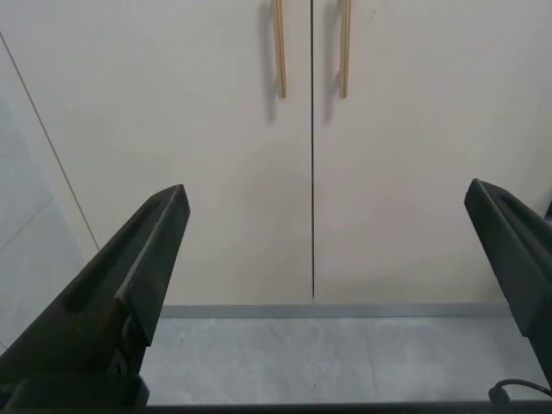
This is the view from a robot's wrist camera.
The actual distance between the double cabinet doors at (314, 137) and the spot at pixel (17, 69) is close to 0.415 meters.
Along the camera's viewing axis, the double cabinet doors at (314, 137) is 0.557 meters out.
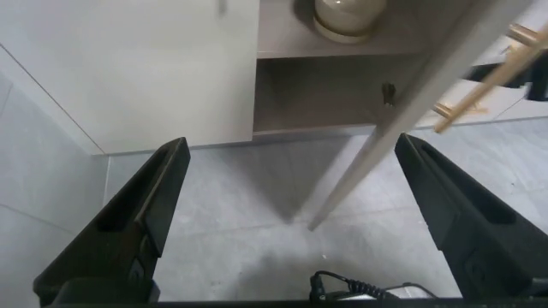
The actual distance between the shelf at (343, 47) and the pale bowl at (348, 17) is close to 0.062 meters.
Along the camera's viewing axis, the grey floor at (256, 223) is 0.811 meters out.
